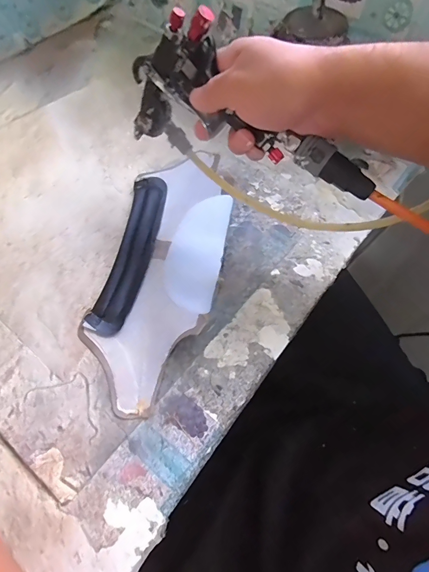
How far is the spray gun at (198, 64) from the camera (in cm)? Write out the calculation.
Edges: (177, 7), (356, 196)
Real span ≈ 23.7 cm
Span in pixels = √((356 - 177)² + (196 - 7)²) = 260 px
Focal length ≈ 350 px
Depth = focal length × real span / span in pixels = 350 × 23.7 / 260 = 31.9 cm
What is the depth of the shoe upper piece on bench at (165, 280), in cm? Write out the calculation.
Edges: (208, 178), (114, 412)
Real span ≈ 29.8 cm
Span in pixels = √((208 - 114)² + (412 - 178)²) = 252 px
Depth = focal length × real span / span in pixels = 350 × 29.8 / 252 = 41.4 cm
